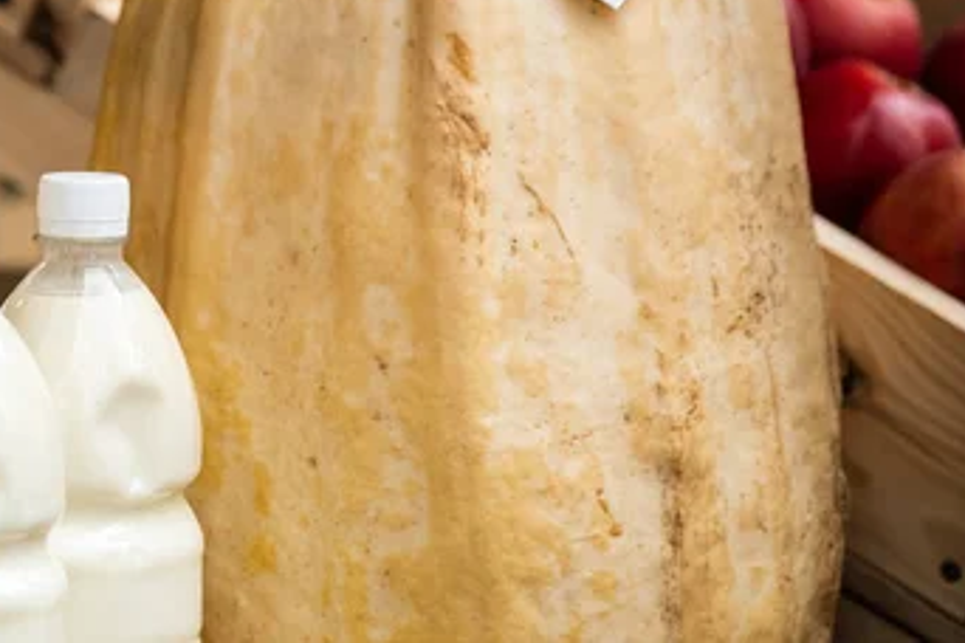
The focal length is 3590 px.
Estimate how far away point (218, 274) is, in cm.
125.0
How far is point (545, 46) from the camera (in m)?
1.241
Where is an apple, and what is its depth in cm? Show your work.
Position in the image: (864, 133)
Opposite edges: (811, 196), (909, 83)
Size in the image = √((909 − 811)² + (196 − 83)²) = 150 px
True size ≈ 6.1 cm
Depth = focal length × true size / size in the image = 3590 × 6.1 / 150 = 146.0 cm
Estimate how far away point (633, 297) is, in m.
1.239
